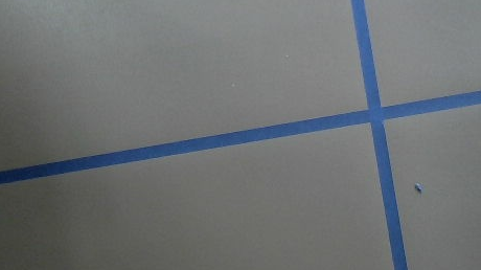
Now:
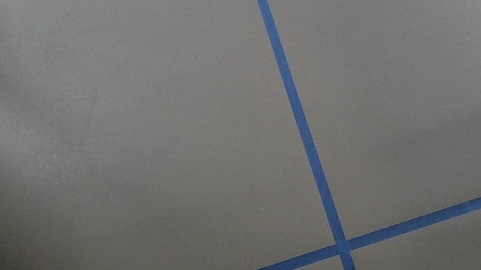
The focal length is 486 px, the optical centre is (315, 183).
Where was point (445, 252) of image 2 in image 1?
out of view
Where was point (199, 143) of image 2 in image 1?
out of view
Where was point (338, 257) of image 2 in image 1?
[368, 125]
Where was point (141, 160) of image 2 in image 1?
out of view
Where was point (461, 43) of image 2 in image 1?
out of view
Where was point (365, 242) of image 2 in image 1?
[403, 112]
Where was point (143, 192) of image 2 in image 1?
[146, 13]
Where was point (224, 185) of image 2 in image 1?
[245, 20]
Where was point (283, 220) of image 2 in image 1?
[311, 72]
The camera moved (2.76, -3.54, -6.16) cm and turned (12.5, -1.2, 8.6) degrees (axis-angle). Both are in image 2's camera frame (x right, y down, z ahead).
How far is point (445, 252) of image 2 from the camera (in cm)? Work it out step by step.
Match in image 1: out of view, so can't triangulate
Depth by eye ≈ 42.9 cm
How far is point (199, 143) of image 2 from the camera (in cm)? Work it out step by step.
Match in image 1: out of view, so can't triangulate
Depth by eye ≈ 47.4 cm
